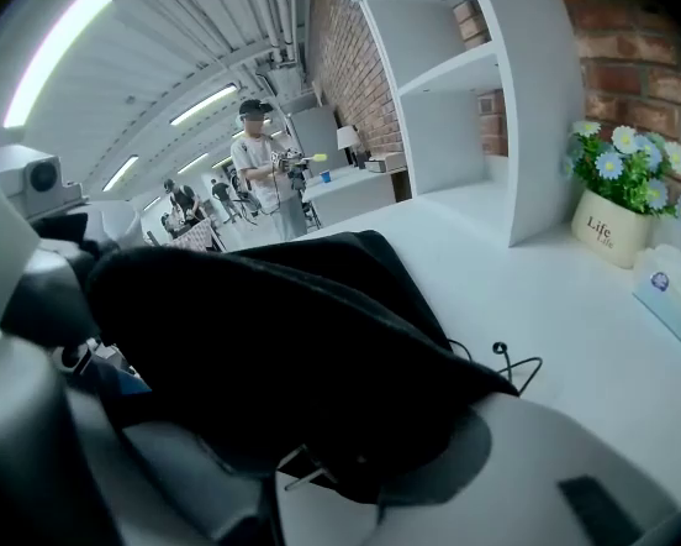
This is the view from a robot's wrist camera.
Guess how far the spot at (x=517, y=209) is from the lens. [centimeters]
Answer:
17.4 cm
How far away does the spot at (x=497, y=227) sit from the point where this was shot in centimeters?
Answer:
24.1 cm
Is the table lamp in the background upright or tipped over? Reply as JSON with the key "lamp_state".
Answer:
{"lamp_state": "upright"}
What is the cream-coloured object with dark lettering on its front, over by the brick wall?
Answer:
It is a flower pot holding daisy-like flowers.
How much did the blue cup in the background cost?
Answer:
I can't tell what the cup cost from a photo.
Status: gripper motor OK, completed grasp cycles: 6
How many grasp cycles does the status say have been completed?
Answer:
6 grasp cycles
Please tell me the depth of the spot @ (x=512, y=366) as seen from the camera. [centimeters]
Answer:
11.1 cm
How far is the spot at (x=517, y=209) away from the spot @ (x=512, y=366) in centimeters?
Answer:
19.0 cm
